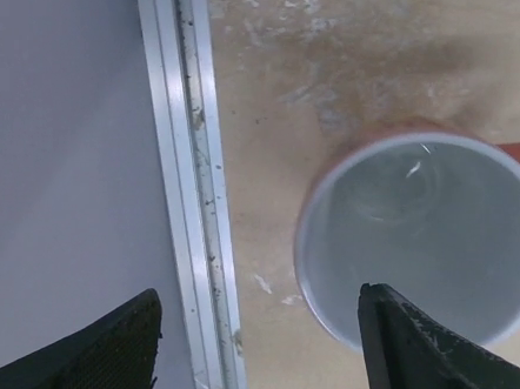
**Sideways, where's the terracotta cup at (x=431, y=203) compared to the fingertips in millimetres? Digits only. Count right as positive.**
+75

**Estimate how much forward motion is left before the fingertips draw level with the terracotta cup. [millimetres] Digits only.**
89

